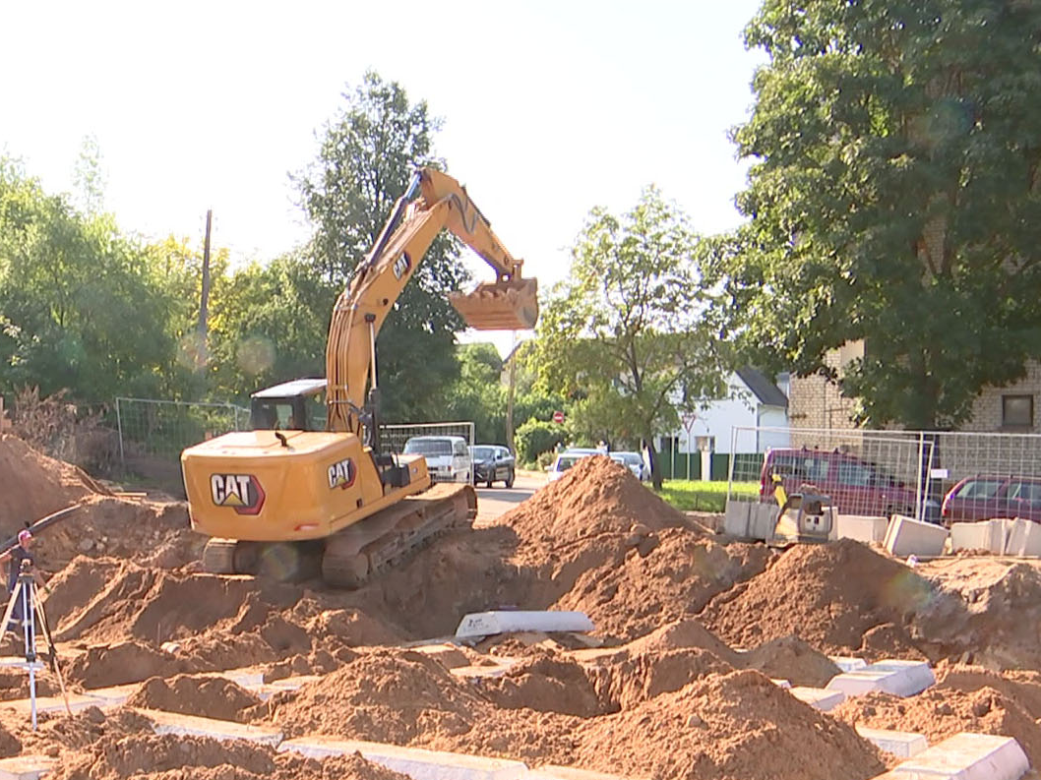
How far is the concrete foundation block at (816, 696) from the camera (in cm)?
936.7
